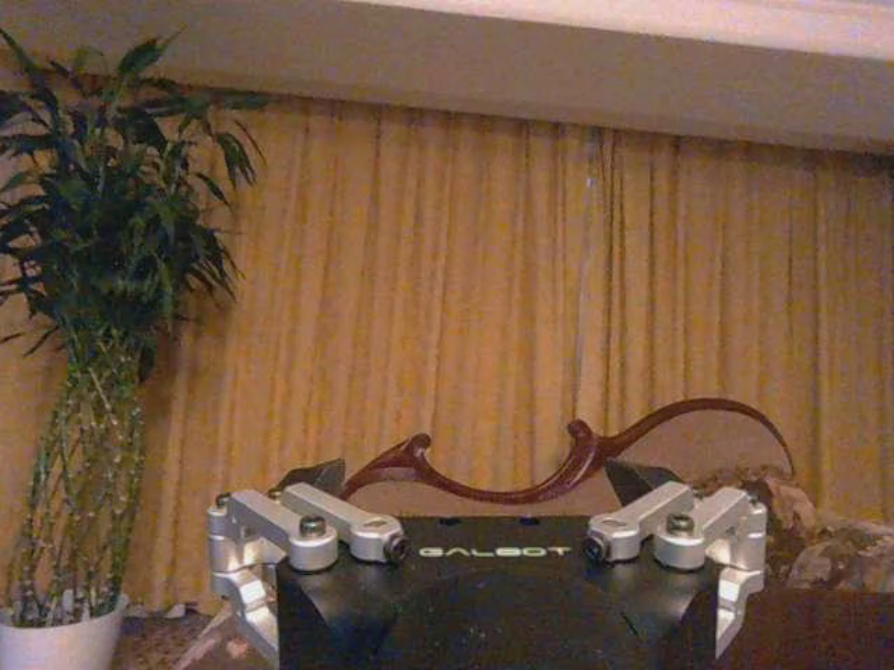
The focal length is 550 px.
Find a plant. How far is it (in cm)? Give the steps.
Pixel: (106, 237)
Endpoints: (131, 49), (131, 532)
Span in pixels = 532 - 49 = 483 px
Physical span ≈ 148.1 cm
Depth = focal length * physical span / span in pixels = 550 * 148.1 / 483 = 168.6 cm
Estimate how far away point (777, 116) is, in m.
2.305
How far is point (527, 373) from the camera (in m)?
2.469
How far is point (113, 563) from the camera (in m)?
1.688
